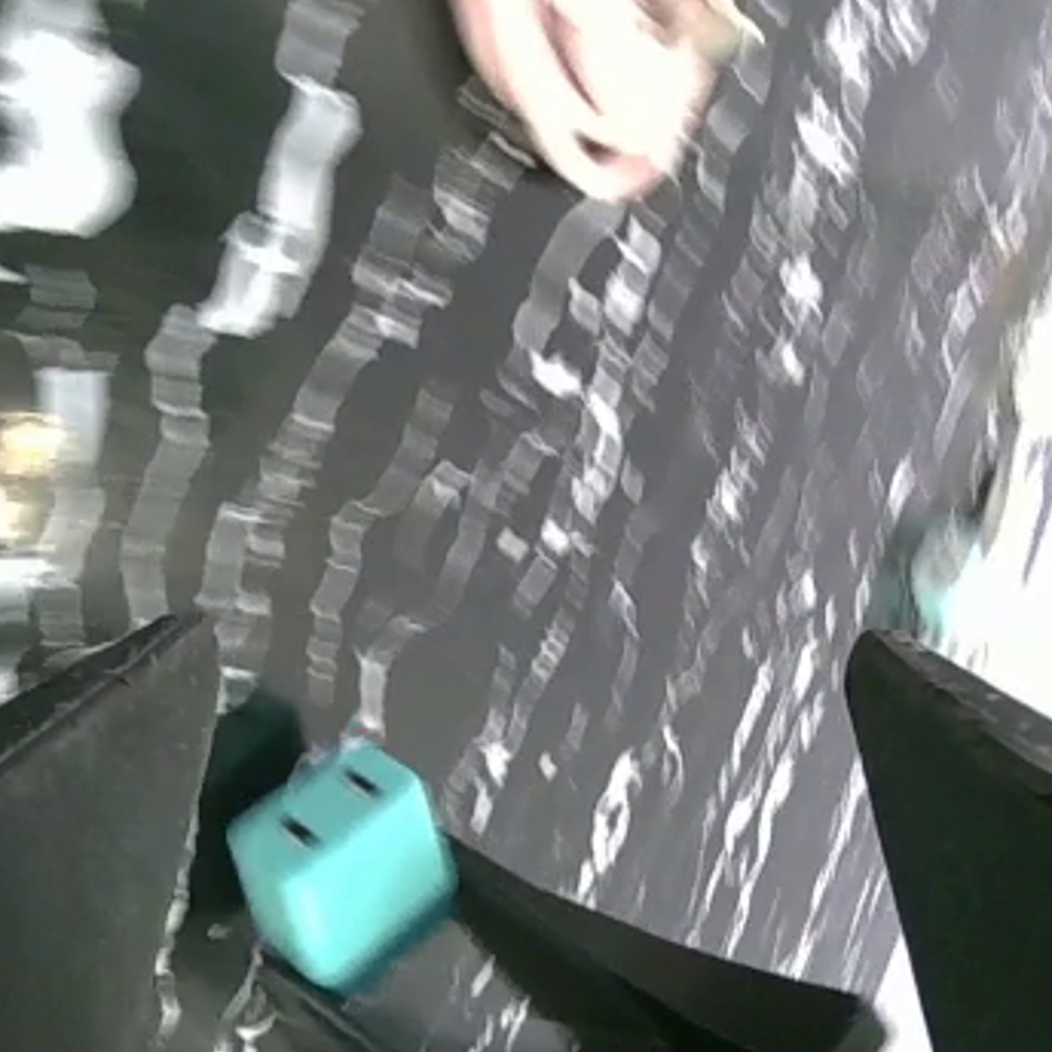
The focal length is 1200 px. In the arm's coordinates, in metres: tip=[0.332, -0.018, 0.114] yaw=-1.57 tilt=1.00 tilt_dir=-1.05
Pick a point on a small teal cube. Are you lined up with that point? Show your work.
Small teal cube: pixel (344, 863)
Spot straight below the gripper: (49, 447)
Gap right in the image ≈ 0.033 m
Gap up in the image ≈ -0.099 m
Image right, in the arm's axes = (cos(yaw), sin(yaw)) = (cos(-1.57), sin(-1.57)) = (0.001, -1.000)
Image up, in the arm's axes = (-sin(yaw), cos(yaw)) = (1.000, 0.001)
Move = gap right · image right + gap up · image up = 0.033 · (0.001, -1.000) + (-0.099) · (1.000, 0.001) = (-0.099, -0.033) m
Goal = tip + move = (0.332, -0.018) + (-0.099, -0.033) = (0.233, -0.051) m
Length of the move = √((-0.099)² + (-0.033)²) = 0.104 m
Lined up (within 0.02 m)? 0.104 ≥ 0.02, so no
